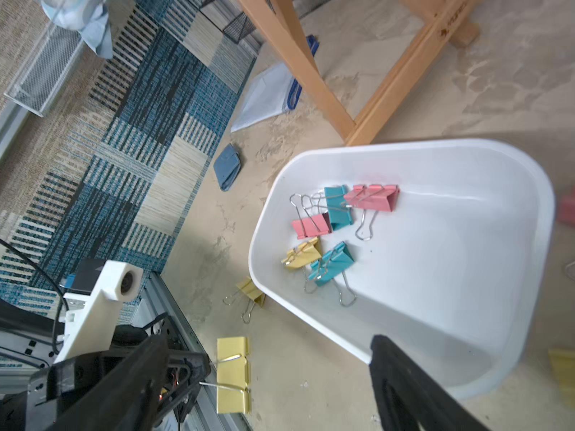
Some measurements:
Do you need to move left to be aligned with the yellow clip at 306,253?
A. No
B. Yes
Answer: A
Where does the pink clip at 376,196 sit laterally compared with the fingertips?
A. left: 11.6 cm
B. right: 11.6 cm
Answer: B
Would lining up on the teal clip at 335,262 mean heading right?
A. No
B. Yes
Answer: B
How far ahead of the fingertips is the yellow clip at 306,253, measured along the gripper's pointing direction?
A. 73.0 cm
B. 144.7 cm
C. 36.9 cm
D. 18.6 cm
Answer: D
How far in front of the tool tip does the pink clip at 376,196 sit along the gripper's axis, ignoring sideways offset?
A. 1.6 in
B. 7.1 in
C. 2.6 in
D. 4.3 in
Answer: B
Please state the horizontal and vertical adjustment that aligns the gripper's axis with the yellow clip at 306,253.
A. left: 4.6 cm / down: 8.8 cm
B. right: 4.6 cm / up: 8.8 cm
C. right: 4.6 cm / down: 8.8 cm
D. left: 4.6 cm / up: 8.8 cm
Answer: C
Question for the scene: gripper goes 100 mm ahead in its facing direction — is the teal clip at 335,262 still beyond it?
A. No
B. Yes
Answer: B
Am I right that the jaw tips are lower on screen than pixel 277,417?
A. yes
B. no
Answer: B
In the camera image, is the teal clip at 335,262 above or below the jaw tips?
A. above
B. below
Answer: A
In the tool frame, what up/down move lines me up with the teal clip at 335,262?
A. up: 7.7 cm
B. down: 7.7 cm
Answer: B
